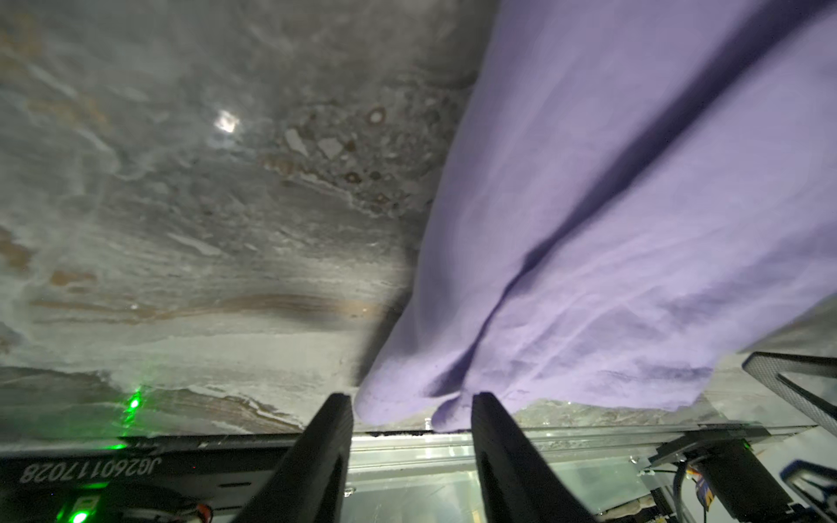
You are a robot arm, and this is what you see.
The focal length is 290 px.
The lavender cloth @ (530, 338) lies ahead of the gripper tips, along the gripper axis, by 2.6 centimetres.
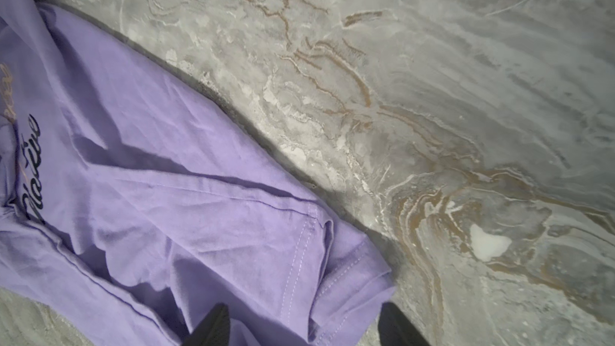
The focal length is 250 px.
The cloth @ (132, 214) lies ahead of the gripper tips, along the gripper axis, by 12.6 centimetres.
